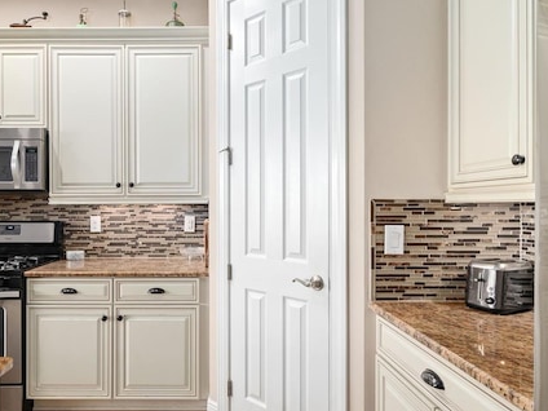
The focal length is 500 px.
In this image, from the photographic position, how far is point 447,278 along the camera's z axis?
2.07 m

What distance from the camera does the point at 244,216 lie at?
105 inches

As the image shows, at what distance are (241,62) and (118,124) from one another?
1.06 m

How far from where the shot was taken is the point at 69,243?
3.53m

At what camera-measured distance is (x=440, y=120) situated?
2087 mm

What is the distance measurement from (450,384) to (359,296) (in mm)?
767

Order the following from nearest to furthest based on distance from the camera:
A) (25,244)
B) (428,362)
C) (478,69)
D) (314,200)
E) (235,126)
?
1. (428,362)
2. (478,69)
3. (314,200)
4. (235,126)
5. (25,244)

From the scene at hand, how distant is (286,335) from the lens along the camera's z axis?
2465mm

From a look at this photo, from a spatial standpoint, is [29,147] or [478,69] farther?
[29,147]

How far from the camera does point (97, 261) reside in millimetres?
3342

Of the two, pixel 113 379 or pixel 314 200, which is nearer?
pixel 314 200

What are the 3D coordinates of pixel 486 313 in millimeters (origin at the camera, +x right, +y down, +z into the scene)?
(742, 381, 1834)

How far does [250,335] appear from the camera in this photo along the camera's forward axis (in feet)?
8.71

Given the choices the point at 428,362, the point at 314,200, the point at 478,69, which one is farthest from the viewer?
the point at 314,200

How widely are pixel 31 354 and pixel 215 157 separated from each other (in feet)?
5.37

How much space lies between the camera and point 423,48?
6.83 feet

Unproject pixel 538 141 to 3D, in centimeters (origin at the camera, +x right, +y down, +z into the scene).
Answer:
(40, -10, 81)

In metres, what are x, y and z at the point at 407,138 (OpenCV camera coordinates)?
(0.53, -0.27, 2.07)

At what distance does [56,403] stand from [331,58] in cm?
260

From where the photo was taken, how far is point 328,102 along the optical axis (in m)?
2.26

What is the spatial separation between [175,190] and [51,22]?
161 cm

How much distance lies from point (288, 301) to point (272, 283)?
135mm

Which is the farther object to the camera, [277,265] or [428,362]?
[277,265]
